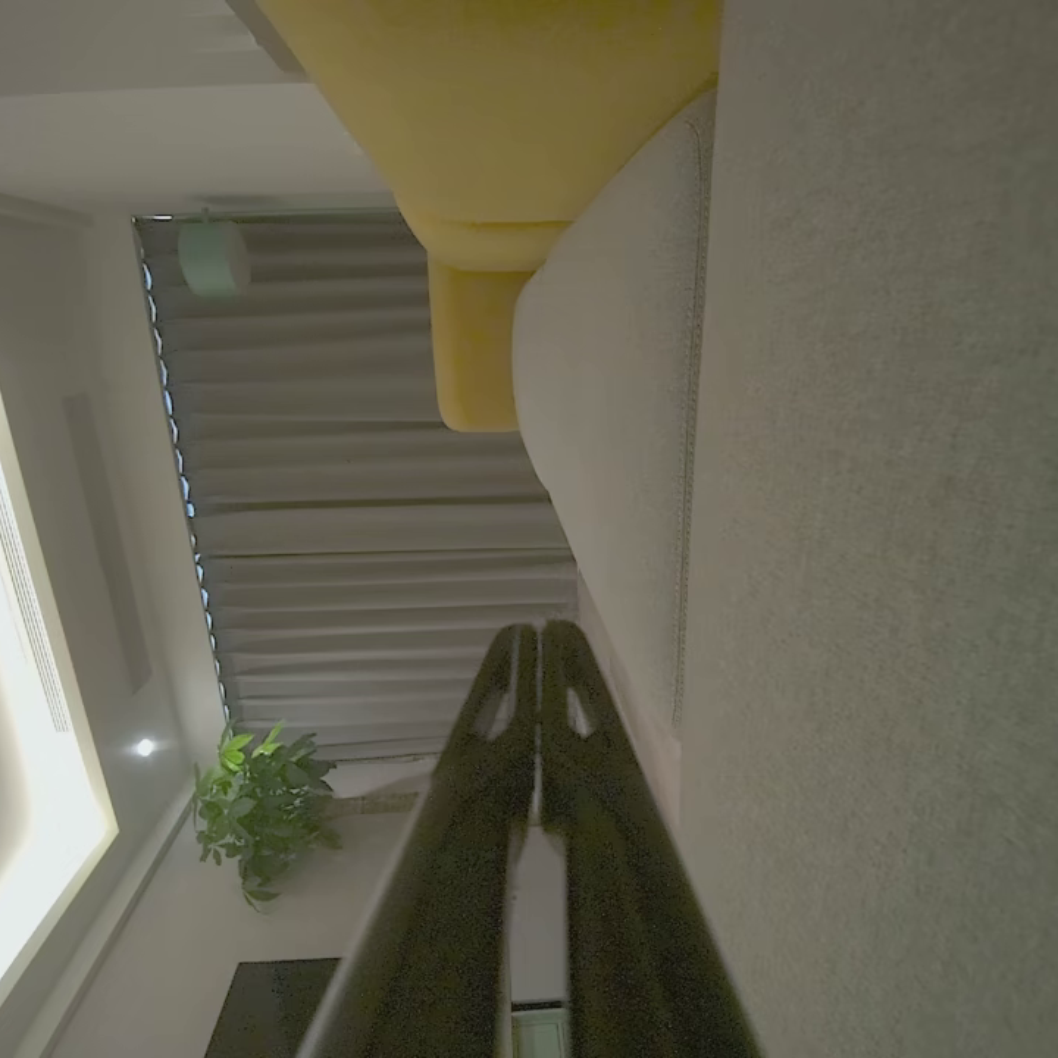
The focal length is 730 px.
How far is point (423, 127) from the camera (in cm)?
72.4
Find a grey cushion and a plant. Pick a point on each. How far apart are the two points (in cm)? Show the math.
Grey cushion: at (606, 343), depth ≈ 69.8 cm
Plant: at (266, 791), depth ≈ 350.9 cm
Difference across the image ≈ 182.3 cm
Depth difference = 350.9 - 69.8 = 281.1 cm
Total distance = √(difference across the image² + depth difference²) = √(182.3² + 281.1²) = 335.0 cm
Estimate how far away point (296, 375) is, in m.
3.656
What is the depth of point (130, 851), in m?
3.572
